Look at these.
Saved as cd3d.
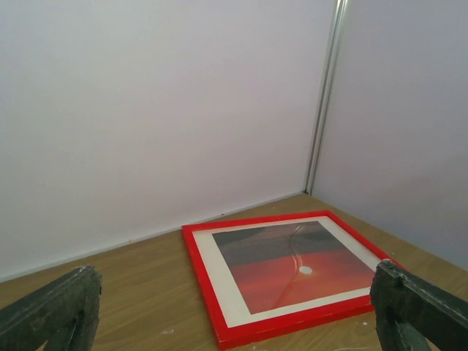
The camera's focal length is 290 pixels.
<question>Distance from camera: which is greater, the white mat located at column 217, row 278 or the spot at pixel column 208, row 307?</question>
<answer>The white mat located at column 217, row 278.</answer>
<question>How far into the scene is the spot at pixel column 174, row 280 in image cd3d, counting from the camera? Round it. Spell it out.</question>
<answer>Fifty-five centimetres.</answer>
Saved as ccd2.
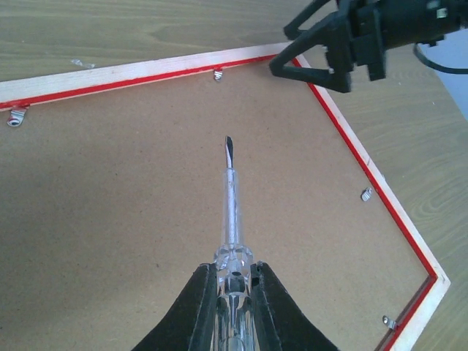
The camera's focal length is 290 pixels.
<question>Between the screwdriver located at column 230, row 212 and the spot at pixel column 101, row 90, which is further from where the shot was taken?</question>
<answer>The spot at pixel column 101, row 90.</answer>
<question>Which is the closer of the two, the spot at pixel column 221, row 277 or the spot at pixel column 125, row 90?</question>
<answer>The spot at pixel column 221, row 277.</answer>
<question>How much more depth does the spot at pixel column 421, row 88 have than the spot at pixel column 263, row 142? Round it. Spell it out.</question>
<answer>Twenty-three centimetres.</answer>
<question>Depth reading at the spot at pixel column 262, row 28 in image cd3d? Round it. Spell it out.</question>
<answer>Seventy-one centimetres.</answer>
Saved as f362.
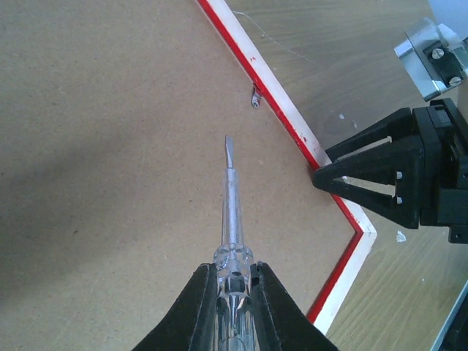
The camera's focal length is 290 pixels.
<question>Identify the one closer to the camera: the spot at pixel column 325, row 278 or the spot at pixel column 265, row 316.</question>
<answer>The spot at pixel column 265, row 316.</answer>
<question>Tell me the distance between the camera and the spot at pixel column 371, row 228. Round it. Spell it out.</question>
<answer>Twenty-six centimetres.</answer>
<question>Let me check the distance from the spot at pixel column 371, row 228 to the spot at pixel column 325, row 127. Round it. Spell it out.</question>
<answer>Ten centimetres.</answer>
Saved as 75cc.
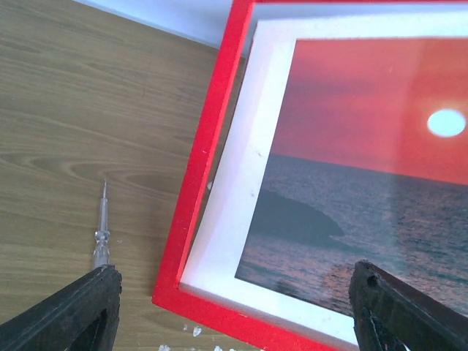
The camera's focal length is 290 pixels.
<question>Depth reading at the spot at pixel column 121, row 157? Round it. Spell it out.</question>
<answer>Thirty-three centimetres.</answer>
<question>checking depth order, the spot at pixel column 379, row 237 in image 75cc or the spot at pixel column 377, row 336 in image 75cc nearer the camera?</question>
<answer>The spot at pixel column 377, row 336 in image 75cc.</answer>
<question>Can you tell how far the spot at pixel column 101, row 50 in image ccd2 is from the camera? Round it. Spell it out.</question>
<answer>Twenty-five centimetres.</answer>
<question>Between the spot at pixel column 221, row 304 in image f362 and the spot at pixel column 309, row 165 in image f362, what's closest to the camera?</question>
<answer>The spot at pixel column 221, row 304 in image f362.</answer>
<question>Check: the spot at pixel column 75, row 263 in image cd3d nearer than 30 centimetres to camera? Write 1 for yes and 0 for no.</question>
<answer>0</answer>
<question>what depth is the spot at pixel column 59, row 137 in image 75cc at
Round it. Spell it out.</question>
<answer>Thirty-two centimetres.</answer>
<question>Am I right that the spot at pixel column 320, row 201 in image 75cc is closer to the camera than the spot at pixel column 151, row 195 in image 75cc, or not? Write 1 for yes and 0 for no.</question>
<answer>1</answer>
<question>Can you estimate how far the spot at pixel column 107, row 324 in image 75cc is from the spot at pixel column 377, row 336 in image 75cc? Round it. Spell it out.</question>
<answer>Eight centimetres.</answer>
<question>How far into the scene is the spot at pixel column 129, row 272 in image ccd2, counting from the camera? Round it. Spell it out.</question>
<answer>Nineteen centimetres.</answer>
